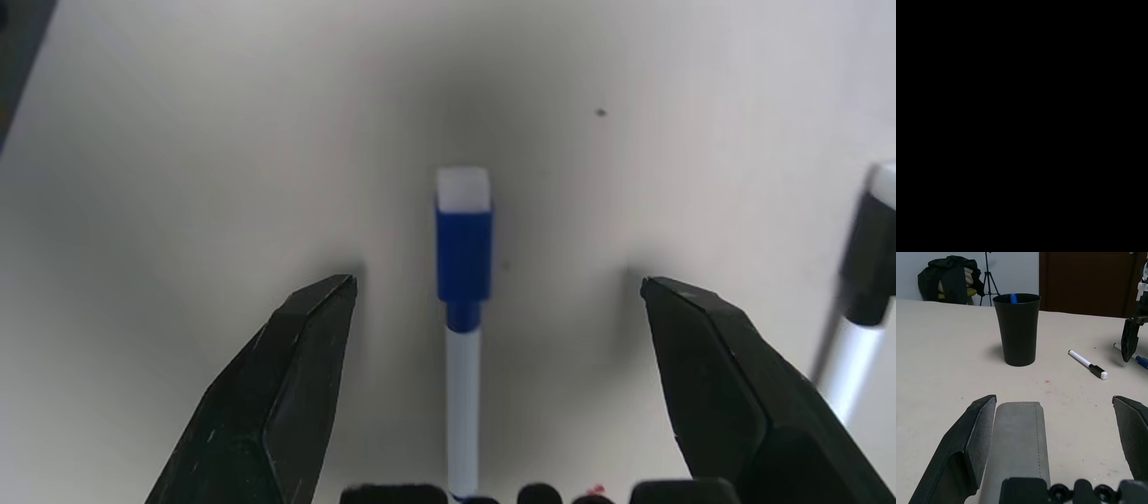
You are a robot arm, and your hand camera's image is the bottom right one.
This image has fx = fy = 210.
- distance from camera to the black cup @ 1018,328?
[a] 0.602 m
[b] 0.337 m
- b
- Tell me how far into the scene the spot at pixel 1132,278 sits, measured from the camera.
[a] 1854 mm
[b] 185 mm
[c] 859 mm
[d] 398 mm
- a
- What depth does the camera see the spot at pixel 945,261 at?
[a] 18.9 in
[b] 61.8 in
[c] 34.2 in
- b
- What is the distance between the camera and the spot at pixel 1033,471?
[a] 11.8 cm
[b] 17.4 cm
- b
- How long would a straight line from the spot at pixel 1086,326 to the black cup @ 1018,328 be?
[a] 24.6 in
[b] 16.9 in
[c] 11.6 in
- c
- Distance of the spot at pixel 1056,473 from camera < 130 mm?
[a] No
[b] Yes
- a
